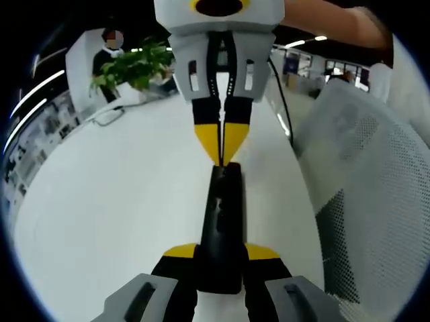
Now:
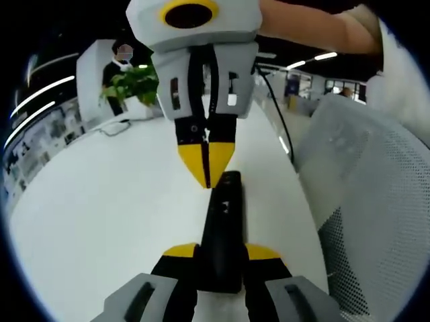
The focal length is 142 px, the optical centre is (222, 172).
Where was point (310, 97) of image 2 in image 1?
[309, 76]
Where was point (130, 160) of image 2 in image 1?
[124, 151]
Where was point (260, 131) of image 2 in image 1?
[259, 113]
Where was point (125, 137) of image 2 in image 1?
[120, 125]
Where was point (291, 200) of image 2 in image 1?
[293, 191]
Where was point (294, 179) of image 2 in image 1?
[295, 166]
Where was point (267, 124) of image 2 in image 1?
[266, 104]
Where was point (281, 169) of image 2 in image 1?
[282, 155]
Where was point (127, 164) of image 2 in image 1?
[122, 156]
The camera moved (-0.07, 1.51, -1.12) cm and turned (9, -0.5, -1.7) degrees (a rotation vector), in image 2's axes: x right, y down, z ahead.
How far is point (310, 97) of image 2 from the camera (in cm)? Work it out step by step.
Match in image 1: (309, 76)
Lens distortion: too large to triangulate
Depth ≈ 363.9 cm
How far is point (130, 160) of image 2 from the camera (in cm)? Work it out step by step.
Match in image 1: (124, 151)
Lens distortion: too large to triangulate
Depth ≈ 26.8 cm
